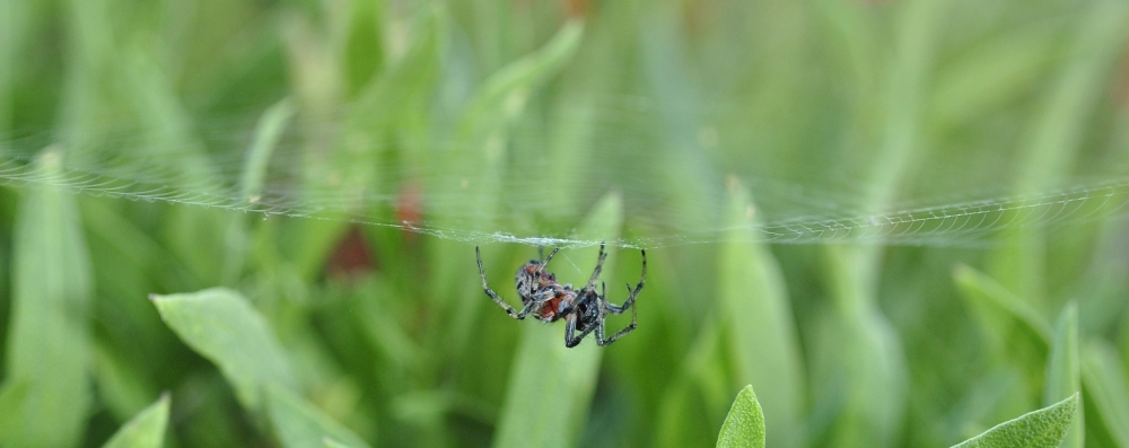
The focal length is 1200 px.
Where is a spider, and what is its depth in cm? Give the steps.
Pixel: (567, 299)
Edges: (479, 274), (635, 313)
Size in the image = √((635 - 479)² + (313 - 274)²) = 161 px
Actual size ≈ 1.4 cm
Distance = focal length · actual size / size in the image = 1200 · 1.4 / 161 = 10.4 cm
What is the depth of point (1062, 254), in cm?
13.3
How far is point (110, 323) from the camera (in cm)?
10.2
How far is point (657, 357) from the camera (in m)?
0.10
